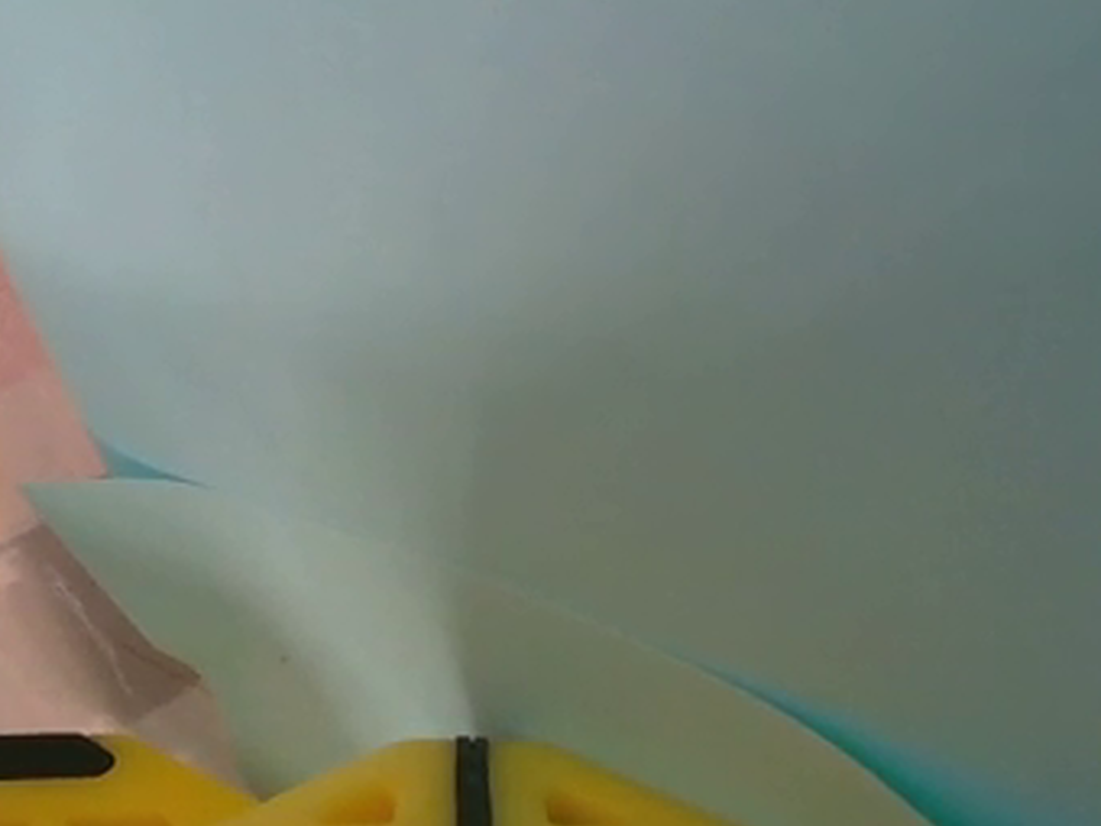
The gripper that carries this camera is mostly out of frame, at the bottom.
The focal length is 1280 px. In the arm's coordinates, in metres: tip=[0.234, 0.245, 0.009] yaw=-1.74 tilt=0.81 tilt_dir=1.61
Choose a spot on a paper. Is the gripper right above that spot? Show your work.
Paper: at (704, 98)
Going straight down, the gripper lands at: (508, 787)
Gap right in the picture ≈ 0.012 m
Gap up in the picture ≈ 0.060 m
Picture right, in the arm's axes = (cos(yaw), sin(yaw)) = (cos(-1.74), sin(-1.74)) = (-0.168, -0.986)
Picture up, in the arm's axes = (-sin(yaw), cos(yaw)) = (0.986, -0.168)
Move = gap right × picture right + gap up × picture up = 0.012 × (-0.168, -0.986) + 0.060 × (0.986, -0.168) = (0.057, -0.022) m
New position = tip + move = (0.234, 0.245) + (0.057, -0.022) = (0.291, 0.223) m
Distance to move = √(0.057² + (-0.022)²) = 0.061 m
Lined up (within 0.02 m)? 0.061 ≥ 0.02, so no
